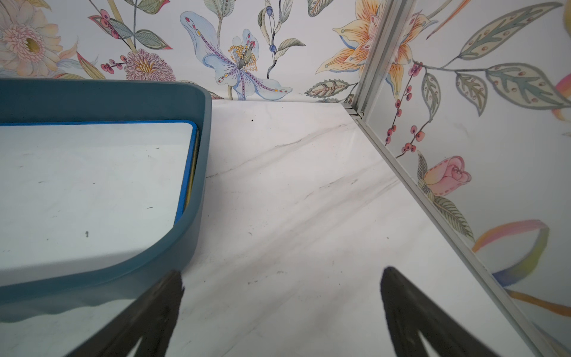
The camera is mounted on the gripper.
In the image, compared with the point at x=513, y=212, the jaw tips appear lower.
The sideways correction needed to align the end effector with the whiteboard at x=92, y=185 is 193 mm to the left.
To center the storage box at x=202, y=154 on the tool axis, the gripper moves 71 mm to the left and 21 mm up.
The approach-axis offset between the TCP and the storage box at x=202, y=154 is 104 mm.
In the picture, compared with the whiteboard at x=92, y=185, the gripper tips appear lower.
